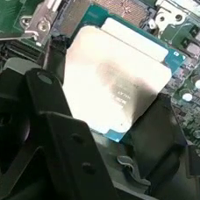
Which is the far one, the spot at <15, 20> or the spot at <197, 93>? The spot at <197, 93>.
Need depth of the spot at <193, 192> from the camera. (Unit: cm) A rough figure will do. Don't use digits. Ten centimetres.
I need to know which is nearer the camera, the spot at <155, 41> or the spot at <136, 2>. The spot at <155, 41>.
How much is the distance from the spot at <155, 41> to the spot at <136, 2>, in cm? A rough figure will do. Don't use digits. Ten centimetres.
